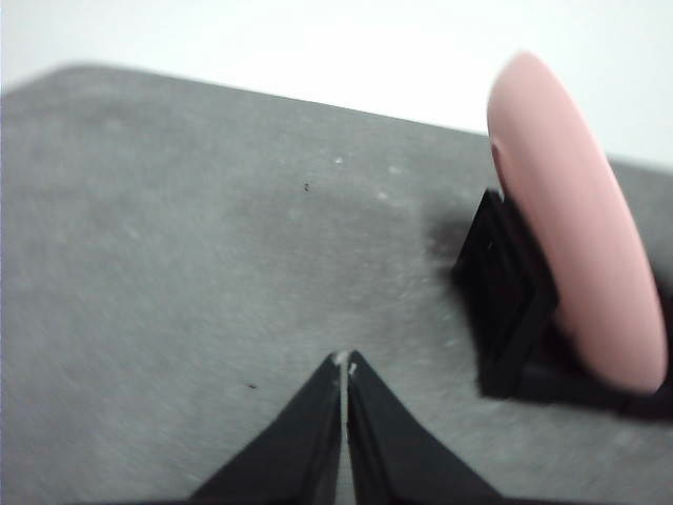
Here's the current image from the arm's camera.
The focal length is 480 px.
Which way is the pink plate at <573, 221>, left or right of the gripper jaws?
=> Right.
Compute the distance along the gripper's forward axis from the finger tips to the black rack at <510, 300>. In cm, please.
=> 14.4cm.
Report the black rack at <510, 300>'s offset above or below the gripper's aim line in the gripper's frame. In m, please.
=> 0.051m down.
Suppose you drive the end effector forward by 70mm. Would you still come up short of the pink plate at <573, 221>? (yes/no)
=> Yes.
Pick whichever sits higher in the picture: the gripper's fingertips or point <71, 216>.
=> Point <71, 216>.
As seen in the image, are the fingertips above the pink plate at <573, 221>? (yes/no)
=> No.
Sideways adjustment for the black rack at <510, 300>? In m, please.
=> 0.095m right.
